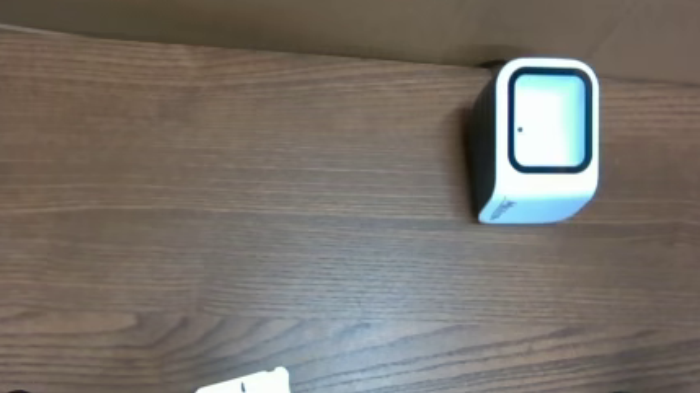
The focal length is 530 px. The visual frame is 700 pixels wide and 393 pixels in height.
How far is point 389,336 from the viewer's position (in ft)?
1.42

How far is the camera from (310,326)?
424 millimetres

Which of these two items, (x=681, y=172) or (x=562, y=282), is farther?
(x=681, y=172)

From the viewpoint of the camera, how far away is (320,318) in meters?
0.43

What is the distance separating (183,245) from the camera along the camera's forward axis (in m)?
0.43

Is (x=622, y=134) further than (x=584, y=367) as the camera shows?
Yes

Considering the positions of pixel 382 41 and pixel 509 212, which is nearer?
pixel 509 212

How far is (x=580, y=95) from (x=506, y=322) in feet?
0.64

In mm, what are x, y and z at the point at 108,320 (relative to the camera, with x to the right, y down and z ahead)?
(-190, 97, 397)

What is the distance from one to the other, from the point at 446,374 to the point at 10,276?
1.175 feet

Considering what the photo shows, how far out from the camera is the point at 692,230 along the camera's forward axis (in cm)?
52.1

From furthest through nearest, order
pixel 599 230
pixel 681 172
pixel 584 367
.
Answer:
pixel 681 172 → pixel 599 230 → pixel 584 367

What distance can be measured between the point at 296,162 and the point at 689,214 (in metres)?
0.38

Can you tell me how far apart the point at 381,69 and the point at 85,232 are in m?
0.31

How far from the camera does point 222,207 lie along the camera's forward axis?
0.45 metres

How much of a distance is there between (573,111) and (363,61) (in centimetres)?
19.7

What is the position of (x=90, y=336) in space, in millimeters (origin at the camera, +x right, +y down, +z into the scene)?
(-202, 109, 390)

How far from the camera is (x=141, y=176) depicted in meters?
0.44

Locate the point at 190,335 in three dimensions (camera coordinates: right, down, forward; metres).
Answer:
(-0.127, 0.110, 0.404)

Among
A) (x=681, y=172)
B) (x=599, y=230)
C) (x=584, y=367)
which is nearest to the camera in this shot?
(x=584, y=367)

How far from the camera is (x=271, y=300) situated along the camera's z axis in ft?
1.40

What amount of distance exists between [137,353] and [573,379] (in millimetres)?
357

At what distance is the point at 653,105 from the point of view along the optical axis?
22.30 inches
